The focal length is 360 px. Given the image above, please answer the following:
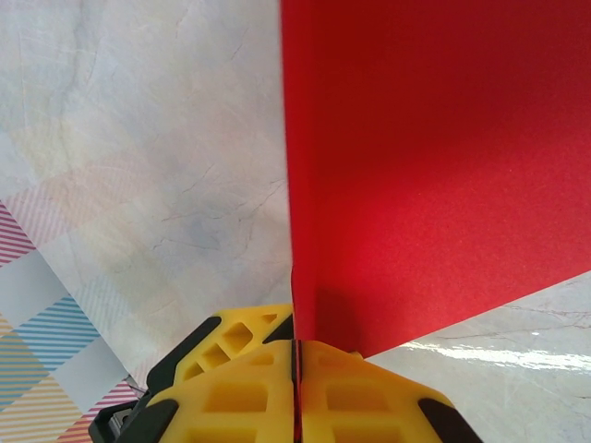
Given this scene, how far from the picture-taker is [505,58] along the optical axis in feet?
0.312

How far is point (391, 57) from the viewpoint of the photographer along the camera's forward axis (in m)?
0.108

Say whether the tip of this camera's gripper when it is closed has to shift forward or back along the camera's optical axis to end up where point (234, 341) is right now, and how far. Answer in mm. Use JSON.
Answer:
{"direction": "forward", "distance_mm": 59}

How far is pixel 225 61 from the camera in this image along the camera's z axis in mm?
153

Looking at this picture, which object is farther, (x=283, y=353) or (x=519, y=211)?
(x=519, y=211)

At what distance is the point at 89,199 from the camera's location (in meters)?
0.315

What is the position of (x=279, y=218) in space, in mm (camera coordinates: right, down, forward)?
(-6, -2, 184)

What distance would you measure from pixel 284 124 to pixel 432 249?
77 millimetres

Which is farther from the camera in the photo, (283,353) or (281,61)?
(281,61)

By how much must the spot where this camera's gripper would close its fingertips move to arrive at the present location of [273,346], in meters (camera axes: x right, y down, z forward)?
(-0.006, -0.006, -0.009)

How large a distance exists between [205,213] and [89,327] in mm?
494

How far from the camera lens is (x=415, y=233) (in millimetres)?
133

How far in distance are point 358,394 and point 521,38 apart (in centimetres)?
9.5

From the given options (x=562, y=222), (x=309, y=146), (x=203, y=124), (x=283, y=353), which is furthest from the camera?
(x=203, y=124)

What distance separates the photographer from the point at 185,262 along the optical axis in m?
0.269

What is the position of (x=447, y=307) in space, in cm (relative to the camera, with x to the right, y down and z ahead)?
(6.3, 3.4, 14.5)

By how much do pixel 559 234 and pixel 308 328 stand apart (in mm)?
100

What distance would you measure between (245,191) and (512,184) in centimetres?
12.1

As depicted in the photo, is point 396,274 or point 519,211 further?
point 396,274

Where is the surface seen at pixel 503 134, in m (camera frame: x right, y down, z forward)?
(0.061, -0.026, 0.104)

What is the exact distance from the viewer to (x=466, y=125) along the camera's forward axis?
0.107m

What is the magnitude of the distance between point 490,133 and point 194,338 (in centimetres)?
13.4

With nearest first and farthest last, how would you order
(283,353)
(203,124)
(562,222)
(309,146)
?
(283,353), (562,222), (309,146), (203,124)

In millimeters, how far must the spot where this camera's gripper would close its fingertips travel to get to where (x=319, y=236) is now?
64

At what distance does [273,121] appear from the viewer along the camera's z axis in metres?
0.155

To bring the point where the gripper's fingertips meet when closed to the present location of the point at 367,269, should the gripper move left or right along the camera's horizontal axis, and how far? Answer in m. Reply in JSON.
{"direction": "right", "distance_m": 0.029}

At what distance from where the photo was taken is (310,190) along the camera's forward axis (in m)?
0.143
